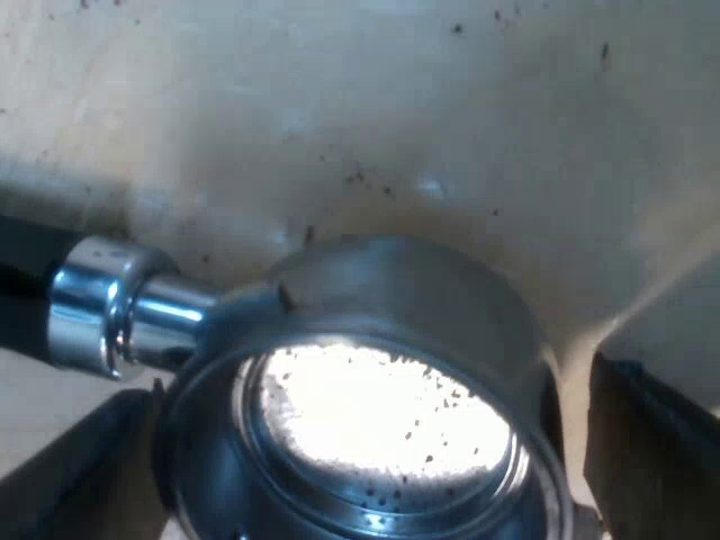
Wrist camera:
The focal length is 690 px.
Question: I want the one farther from the camera, the spot at pixel [32, 369] or the spot at pixel [164, 152].
Answer: spot at pixel [32, 369]

Question: The spot at pixel [263, 237] is less than 7 centimeters from camera, true? True or false?
Answer: false

Question: I want to know how far the spot at pixel [41, 297] is from the camera. (in centimetres)
Answer: 12.0

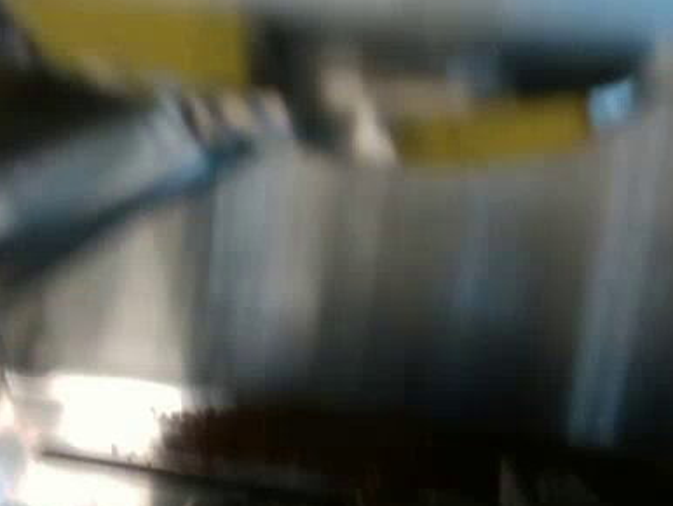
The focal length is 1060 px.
Question: I want the one farther from the camera, the spot at pixel [108, 313] or the spot at pixel [569, 218].
Answer: spot at pixel [108, 313]

Question: The spot at pixel [447, 360] is less than 33 centimeters from camera, true? True or false?
Answer: true

Question: I want to know how far the spot at pixel [513, 257] is from the camera. (in centimetres)
Answer: 18.5

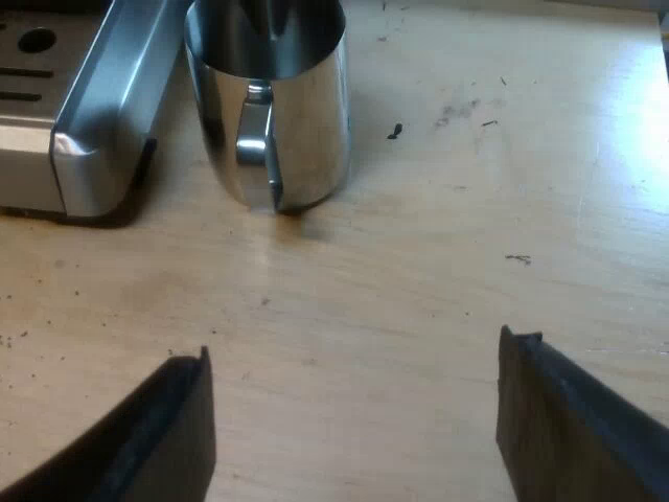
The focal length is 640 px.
Question: The spot at pixel [511, 215] is less than 10 centimeters from camera, true? True or false?
Answer: false

Question: I want to know how far the spot at pixel [388, 137] is from the camera. (in centimetres)
Answer: 37.2

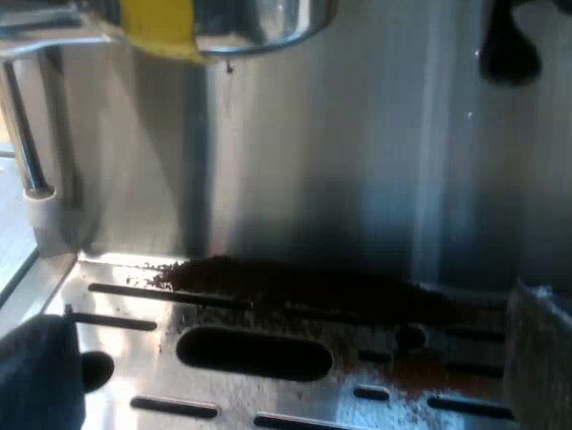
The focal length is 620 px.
Question: The spot at pixel [570, 101] is less than 14 centimeters from camera, true? True or false?
Answer: false

Question: I want to know how far the spot at pixel [331, 375] is from the camera. (in centimetres)
Answer: 21.5

